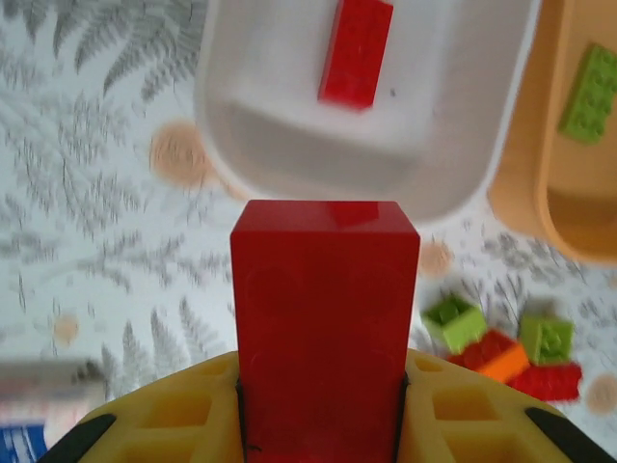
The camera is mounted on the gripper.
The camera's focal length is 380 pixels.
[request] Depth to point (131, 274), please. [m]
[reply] 0.235
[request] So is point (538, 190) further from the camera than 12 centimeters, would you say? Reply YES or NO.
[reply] YES
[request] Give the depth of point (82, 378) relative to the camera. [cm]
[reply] 23.7
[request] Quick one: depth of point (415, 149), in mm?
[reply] 261
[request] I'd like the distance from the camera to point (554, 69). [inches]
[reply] 8.2
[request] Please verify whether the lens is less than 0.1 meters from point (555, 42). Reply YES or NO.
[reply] NO
